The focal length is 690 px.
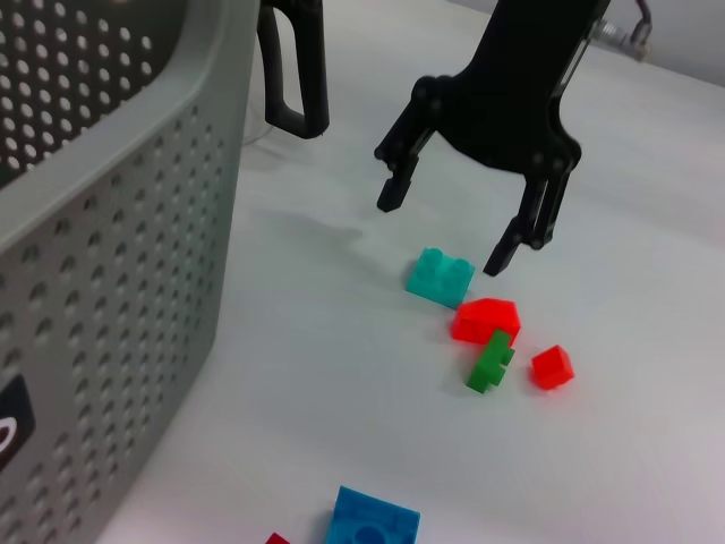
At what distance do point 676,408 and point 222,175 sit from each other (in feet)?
0.824

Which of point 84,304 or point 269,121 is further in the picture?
point 269,121

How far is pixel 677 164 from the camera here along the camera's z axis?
0.545m

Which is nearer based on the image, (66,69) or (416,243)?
(66,69)

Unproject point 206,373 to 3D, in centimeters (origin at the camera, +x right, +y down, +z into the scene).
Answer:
(-6.5, 4.2, 30.1)

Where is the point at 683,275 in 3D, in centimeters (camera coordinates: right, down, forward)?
(20.3, 0.0, 43.1)

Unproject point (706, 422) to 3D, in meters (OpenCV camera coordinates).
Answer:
(0.171, 0.071, 0.339)

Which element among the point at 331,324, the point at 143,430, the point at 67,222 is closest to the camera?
the point at 67,222

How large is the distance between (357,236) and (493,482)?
0.535 ft

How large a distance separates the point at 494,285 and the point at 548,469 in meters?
0.119

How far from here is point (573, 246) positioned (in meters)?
0.431

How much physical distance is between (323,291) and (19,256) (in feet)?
0.748

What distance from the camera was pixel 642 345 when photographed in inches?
14.69

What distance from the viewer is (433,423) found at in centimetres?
30.5

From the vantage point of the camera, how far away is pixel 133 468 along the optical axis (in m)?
0.239

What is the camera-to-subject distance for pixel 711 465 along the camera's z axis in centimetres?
31.9

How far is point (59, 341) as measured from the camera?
0.158 meters

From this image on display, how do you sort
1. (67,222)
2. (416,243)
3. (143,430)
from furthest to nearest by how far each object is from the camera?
(416,243) → (143,430) → (67,222)

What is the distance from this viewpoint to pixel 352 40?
1.997 feet

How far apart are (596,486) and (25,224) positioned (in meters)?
0.259

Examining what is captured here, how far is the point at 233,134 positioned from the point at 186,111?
45mm

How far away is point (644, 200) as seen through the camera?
49.4 centimetres

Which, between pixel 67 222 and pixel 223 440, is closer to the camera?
pixel 67 222
